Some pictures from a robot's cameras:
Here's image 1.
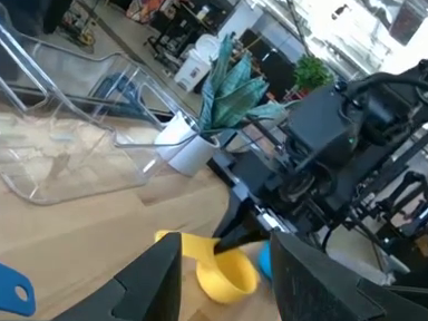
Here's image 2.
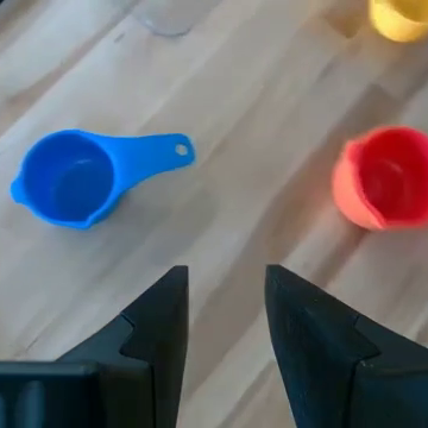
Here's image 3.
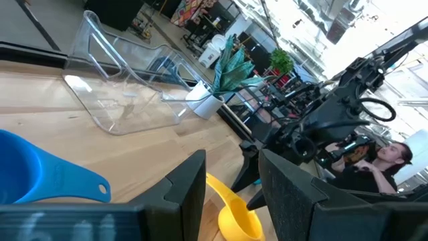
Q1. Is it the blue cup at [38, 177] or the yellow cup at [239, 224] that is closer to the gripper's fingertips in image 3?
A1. The blue cup.

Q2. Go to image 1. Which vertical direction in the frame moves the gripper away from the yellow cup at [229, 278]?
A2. Up.

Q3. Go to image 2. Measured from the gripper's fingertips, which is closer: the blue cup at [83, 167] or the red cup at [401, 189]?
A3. The blue cup.

